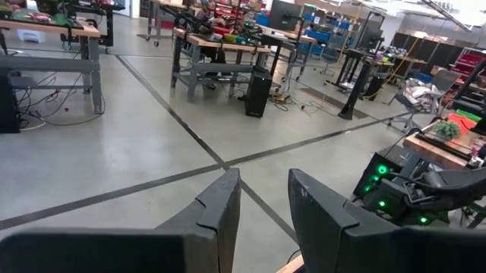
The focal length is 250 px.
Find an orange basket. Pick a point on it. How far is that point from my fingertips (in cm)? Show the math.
Where the fingertips would meet: pixel (267, 181), depth: about 11.0 cm
Orange basket: pixel (465, 122), depth: about 179.8 cm
Forward = object depth - fingertip depth = 179.8 - 11.0 = 168.8 cm
Right of the fingertips: about 162.3 cm
Down from the fingertips: about -13.8 cm
Total distance = sqrt(forward^2 + right^2 + down^2) = sqrt(168.8^2 + 162.3^2 + (-13.8)^2) = 234.6 cm
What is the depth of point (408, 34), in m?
5.550
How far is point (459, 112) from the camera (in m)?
1.943
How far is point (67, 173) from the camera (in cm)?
185.0
